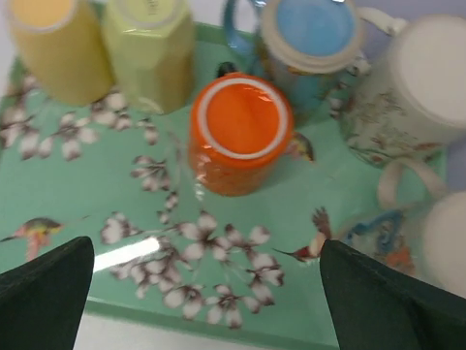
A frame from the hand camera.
Side of the gripper the green tray at pixel (94,171) is on (as seen in the image): left
The horizontal direction the orange mug at pixel (240,116) must move in the image to reach the green tray at pixel (94,171) is left.
Looking at the image, the green tray at pixel (94,171) is positioned relative to the orange mug at pixel (240,116) in this vertical direction: down.
Left/right direction to push the orange mug at pixel (240,116) to the cream mug at pixel (439,83): right.
In this shot, the vertical image direction of the cream mug at pixel (439,83) with respect to the green tray at pixel (94,171) is up.
